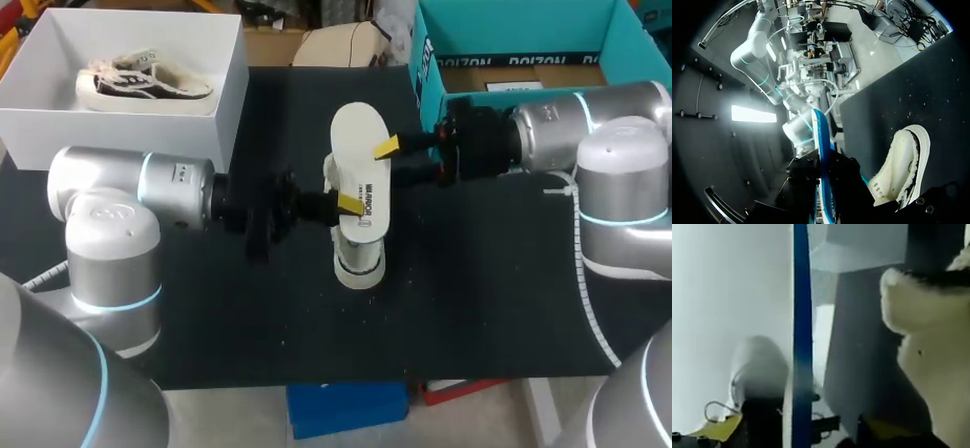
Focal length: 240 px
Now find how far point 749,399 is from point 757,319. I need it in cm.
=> 138.3
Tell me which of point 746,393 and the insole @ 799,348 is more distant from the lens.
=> point 746,393
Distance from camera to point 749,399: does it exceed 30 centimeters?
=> no
